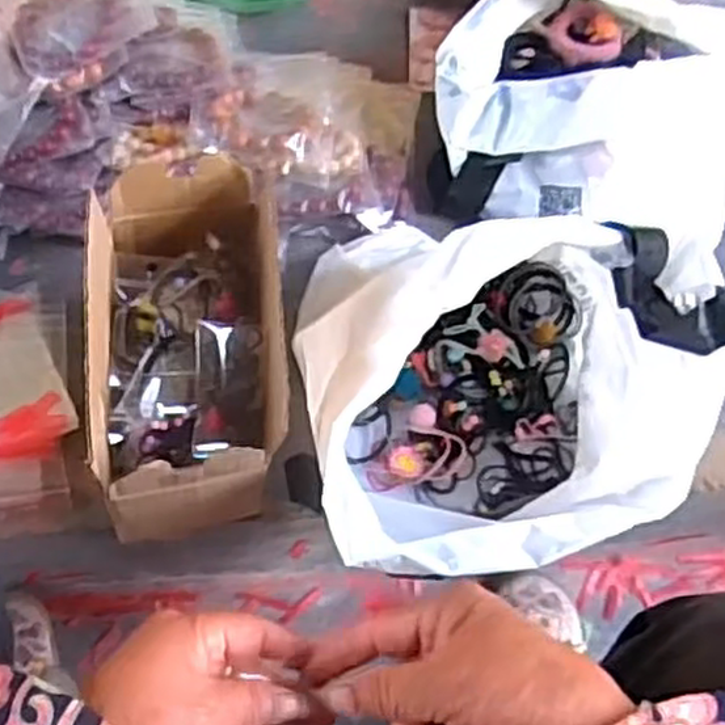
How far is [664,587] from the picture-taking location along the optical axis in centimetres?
91.1

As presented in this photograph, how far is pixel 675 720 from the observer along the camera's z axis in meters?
0.357

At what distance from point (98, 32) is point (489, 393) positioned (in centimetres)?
40.4

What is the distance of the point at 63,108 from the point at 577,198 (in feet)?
1.332

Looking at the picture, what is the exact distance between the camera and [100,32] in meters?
0.689

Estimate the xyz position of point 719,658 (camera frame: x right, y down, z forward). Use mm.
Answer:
(159, 135, 431)

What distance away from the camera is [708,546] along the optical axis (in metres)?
0.943

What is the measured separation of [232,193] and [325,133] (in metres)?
0.161

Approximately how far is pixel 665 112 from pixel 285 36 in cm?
34.3

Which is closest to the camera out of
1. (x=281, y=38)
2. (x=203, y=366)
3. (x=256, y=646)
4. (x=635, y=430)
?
(x=256, y=646)

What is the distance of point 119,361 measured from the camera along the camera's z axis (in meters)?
0.604

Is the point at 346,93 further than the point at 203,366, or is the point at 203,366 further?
the point at 346,93

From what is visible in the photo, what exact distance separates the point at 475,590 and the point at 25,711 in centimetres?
19.6

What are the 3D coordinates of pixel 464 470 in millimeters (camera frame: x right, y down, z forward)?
(77, 84, 719)

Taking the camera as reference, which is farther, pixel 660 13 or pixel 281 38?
pixel 281 38

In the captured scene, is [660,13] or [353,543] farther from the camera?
[660,13]

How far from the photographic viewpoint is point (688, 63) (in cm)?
77.0

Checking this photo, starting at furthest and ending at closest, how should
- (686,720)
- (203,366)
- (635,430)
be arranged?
(635,430), (203,366), (686,720)

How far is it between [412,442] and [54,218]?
336 mm

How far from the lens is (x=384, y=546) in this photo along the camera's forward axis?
595 millimetres

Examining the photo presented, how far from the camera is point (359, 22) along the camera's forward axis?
887 mm

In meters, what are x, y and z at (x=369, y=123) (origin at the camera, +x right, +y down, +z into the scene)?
(0.002, -0.203, 0.817)

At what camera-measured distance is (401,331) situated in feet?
1.881
